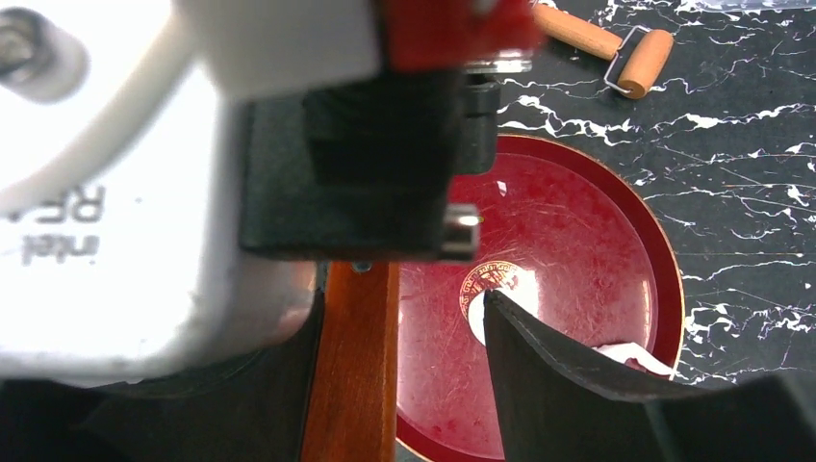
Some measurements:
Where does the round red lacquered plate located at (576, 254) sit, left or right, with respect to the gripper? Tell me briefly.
The answer is right.

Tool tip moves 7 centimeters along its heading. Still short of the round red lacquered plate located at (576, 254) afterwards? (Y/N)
Y

